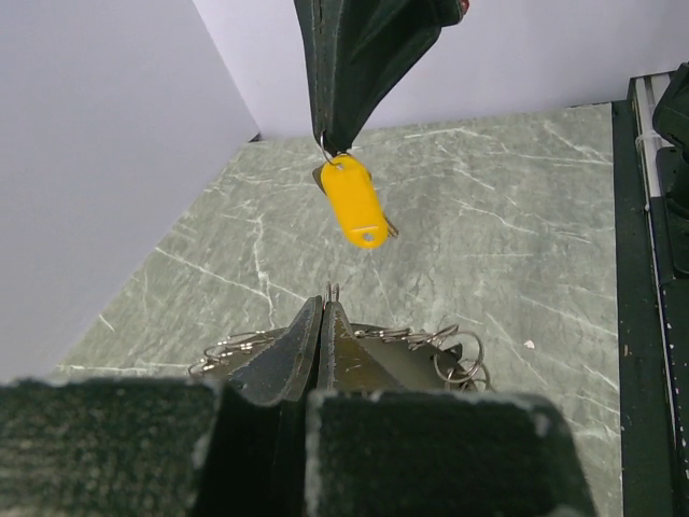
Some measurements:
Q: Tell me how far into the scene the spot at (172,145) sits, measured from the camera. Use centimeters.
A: About 77.8 cm.
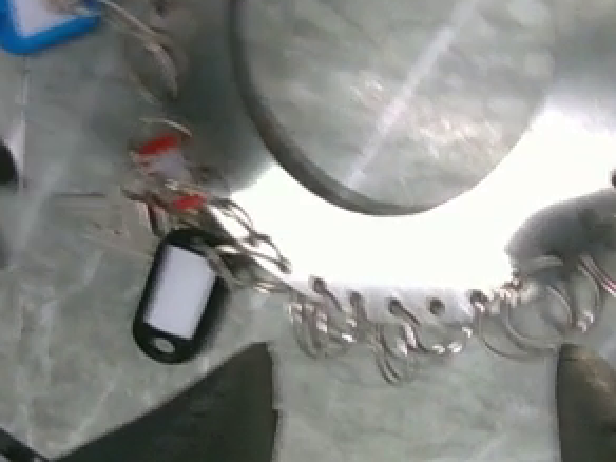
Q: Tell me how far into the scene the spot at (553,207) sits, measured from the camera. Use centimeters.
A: About 18.4 cm.
